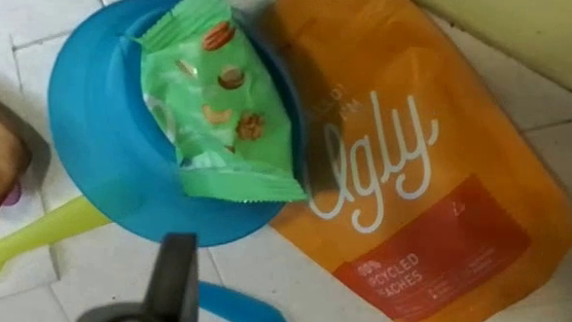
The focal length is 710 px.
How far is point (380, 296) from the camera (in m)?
0.37
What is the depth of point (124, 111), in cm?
36.7
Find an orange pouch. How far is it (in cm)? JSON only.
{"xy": [442, 156], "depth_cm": 32.8}
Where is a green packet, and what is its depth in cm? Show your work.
Position in the image: (220, 107)
Edge pixels: (173, 9), (259, 202)
Size in the image = √((259 − 173)² + (202 − 9)²) = 211 px
Actual size ≈ 9.4 cm
Distance from the camera = focal length × actual size ÷ size in the image = 710 × 9.4 ÷ 211 = 31.6 cm
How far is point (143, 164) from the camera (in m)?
0.37
